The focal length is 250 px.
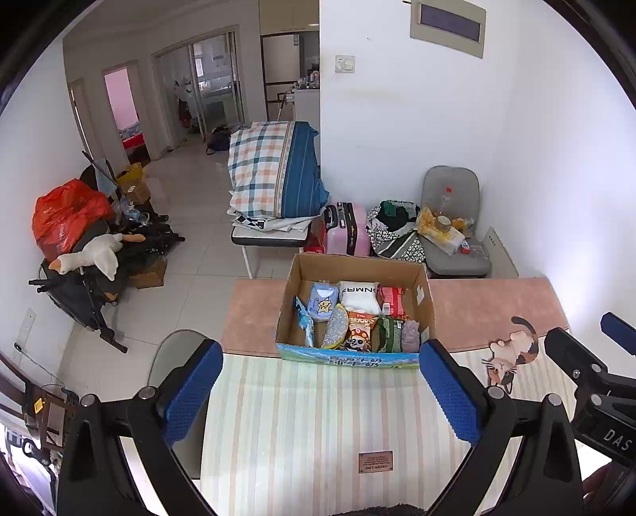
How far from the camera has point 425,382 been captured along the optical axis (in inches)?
20.26

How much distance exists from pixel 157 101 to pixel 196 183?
2287 millimetres

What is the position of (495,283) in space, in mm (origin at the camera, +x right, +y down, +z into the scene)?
(628, 48, 705)

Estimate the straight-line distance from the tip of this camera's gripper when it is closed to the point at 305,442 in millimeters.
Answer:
459

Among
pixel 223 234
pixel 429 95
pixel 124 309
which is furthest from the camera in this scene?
pixel 223 234

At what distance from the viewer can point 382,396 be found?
50.1 cm

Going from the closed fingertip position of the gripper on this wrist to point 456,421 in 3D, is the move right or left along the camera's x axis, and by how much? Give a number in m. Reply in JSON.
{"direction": "right", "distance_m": 0.054}

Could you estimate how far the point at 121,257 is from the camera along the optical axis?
134.0 centimetres

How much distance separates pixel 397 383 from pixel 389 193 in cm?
112.1

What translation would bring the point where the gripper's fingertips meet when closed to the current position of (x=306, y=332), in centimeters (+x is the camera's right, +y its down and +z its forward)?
(-3.0, 11.0, 42.2)

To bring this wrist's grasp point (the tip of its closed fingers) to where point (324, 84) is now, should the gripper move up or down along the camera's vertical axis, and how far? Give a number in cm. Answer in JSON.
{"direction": "up", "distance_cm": 89.6}

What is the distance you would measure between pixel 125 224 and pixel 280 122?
1.450m

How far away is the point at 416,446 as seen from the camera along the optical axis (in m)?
0.412

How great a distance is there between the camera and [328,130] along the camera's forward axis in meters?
1.086

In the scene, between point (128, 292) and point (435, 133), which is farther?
point (128, 292)

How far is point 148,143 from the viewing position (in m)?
3.182

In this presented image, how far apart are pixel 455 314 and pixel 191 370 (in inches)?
28.38

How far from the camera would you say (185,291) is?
1.600m

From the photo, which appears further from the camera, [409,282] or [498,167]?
[498,167]

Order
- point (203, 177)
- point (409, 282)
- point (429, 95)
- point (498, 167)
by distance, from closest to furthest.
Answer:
point (409, 282) → point (429, 95) → point (498, 167) → point (203, 177)

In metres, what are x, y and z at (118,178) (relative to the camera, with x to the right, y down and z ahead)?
(-2.652, -1.209, 2.232)

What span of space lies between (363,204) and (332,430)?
4.071 ft

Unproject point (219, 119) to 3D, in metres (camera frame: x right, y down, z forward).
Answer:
(-1.814, -2.719, 3.535)

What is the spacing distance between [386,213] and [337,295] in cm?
87.9

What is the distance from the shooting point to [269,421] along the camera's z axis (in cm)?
46.6

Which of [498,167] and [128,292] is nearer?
[498,167]

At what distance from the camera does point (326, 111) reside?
100.6cm
